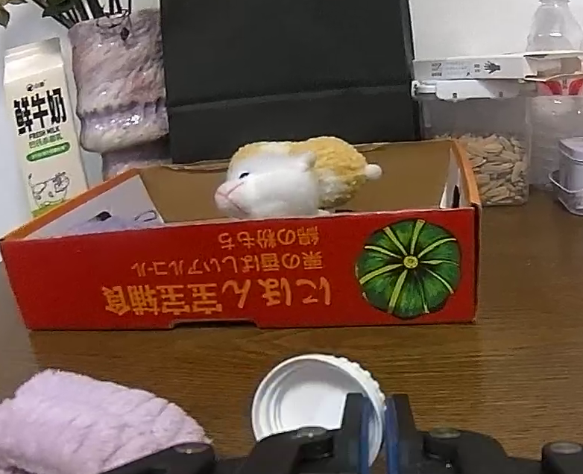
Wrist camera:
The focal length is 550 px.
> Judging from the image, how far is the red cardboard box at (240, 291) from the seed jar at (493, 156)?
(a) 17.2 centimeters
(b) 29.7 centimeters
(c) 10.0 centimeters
b
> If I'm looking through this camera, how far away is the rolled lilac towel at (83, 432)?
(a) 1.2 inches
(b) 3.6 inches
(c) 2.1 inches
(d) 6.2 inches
d
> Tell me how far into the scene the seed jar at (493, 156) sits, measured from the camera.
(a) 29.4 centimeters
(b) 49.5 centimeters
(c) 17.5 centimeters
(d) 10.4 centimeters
b
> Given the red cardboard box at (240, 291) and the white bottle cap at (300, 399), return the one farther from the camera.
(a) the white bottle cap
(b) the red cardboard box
b
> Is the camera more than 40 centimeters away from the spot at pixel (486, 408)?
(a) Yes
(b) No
b
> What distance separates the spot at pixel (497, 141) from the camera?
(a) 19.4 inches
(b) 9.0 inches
a
